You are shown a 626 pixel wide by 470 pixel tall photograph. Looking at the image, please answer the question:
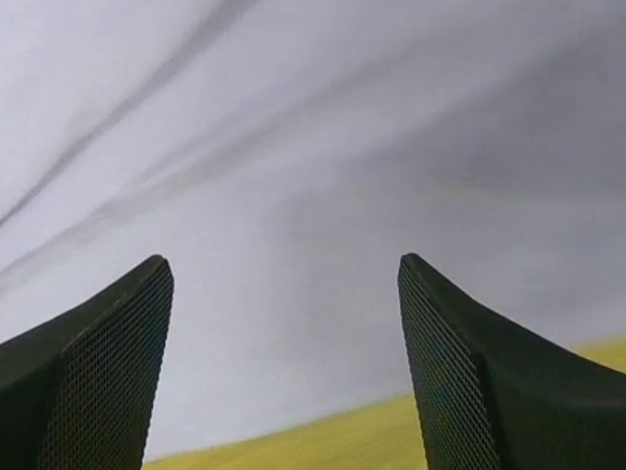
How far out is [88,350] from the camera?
0.315ft

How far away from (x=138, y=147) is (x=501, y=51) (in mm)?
144

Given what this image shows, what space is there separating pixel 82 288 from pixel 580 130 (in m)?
0.223

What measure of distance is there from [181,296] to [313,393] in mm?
68

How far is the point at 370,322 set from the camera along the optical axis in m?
0.228

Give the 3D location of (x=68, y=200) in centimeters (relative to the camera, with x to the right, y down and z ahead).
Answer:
(-10.9, -1.6, 27.0)

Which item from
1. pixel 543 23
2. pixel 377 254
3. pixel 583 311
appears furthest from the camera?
pixel 377 254

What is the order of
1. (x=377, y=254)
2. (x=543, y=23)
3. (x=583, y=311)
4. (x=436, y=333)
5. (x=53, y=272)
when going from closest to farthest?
(x=436, y=333) → (x=543, y=23) → (x=583, y=311) → (x=377, y=254) → (x=53, y=272)

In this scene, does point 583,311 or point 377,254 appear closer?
point 583,311

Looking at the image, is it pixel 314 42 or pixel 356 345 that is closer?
pixel 314 42

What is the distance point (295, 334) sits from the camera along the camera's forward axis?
0.800 feet

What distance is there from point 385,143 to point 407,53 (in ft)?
0.097

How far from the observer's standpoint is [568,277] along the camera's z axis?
192mm

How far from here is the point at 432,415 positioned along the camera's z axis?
11.8cm

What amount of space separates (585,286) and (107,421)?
0.483 ft

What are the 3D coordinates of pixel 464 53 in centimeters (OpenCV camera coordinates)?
(4.5, -5.4, 17.9)

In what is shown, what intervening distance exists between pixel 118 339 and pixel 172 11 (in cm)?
14.4

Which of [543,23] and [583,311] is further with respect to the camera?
[583,311]

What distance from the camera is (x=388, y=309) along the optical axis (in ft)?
0.730

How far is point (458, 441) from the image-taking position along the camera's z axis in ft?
0.320

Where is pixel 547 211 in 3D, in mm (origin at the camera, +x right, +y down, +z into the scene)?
(71, -7, 186)

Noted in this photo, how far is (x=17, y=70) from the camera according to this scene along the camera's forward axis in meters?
0.255

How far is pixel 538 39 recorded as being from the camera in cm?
16.9
